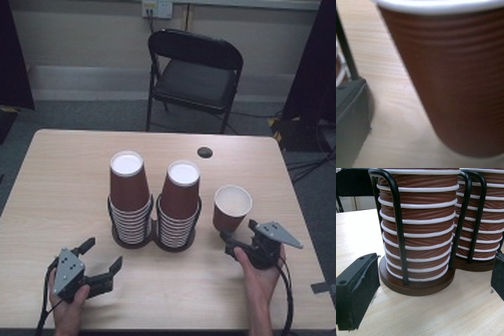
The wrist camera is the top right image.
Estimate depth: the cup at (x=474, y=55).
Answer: Close to 9.3cm.
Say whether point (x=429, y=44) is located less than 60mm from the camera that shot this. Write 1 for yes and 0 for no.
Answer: 0
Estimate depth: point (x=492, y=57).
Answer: About 9.3cm.
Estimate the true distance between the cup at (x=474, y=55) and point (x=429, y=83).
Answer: Estimated: 3.0cm.
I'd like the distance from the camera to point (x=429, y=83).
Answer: Looks like 11.6cm.
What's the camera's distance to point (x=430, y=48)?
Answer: Close to 9.7cm.
